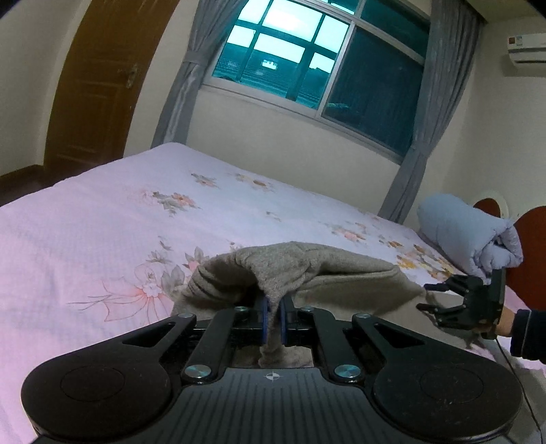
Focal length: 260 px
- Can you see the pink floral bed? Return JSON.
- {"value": true}
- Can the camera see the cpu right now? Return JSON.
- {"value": false}
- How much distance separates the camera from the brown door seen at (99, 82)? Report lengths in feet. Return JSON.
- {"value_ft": 4.0}
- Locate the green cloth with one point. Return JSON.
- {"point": null}
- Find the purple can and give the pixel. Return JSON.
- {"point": null}
